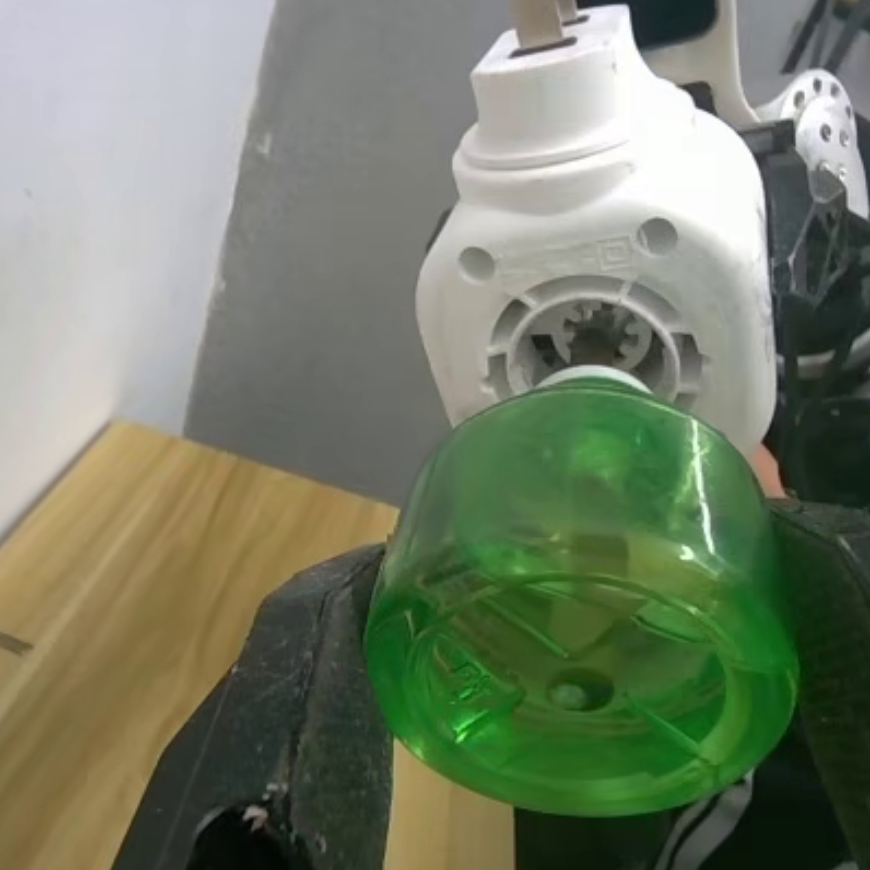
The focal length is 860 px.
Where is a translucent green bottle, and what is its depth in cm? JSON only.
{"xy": [580, 615], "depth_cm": 8.6}
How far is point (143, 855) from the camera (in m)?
0.060
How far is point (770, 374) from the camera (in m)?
0.129
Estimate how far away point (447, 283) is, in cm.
13.4
